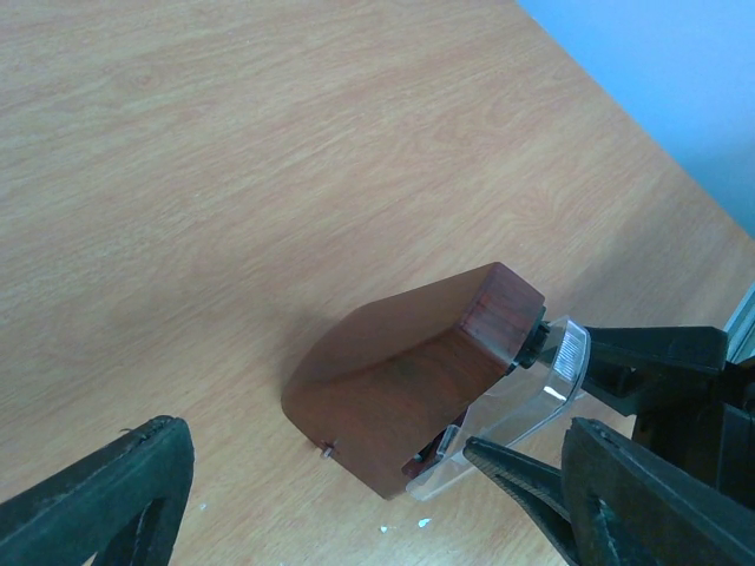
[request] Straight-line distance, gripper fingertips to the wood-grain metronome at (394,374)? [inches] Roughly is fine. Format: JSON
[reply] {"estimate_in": 4}
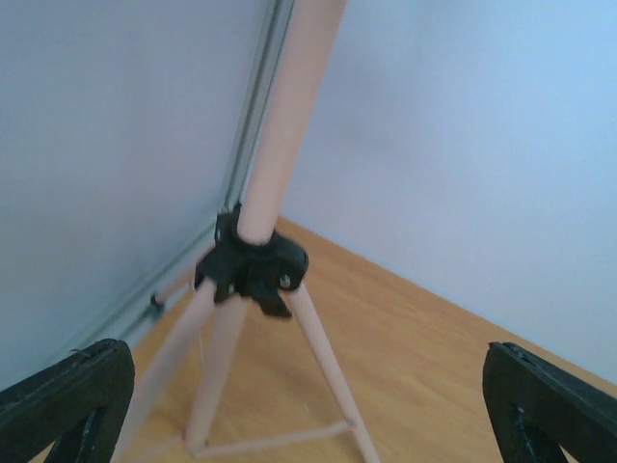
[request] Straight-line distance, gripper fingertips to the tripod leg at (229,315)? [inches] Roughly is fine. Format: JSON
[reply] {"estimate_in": 5}
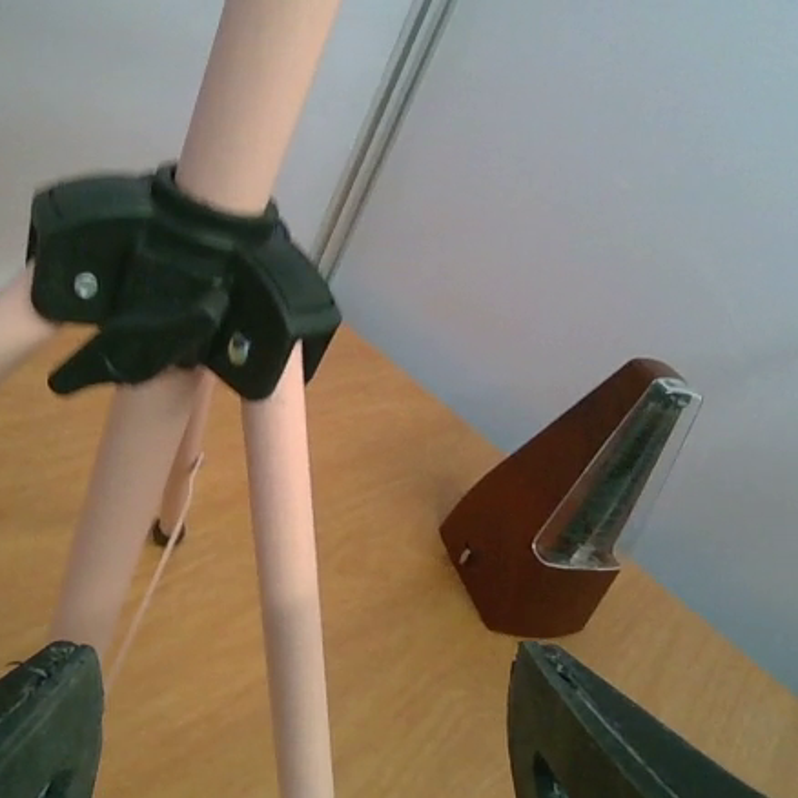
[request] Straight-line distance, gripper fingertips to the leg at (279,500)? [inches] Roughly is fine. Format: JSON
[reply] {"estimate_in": 2}
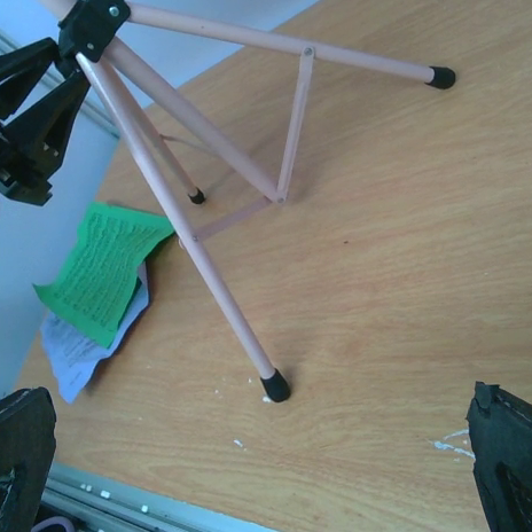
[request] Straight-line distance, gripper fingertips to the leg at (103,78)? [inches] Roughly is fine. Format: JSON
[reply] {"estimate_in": 12}
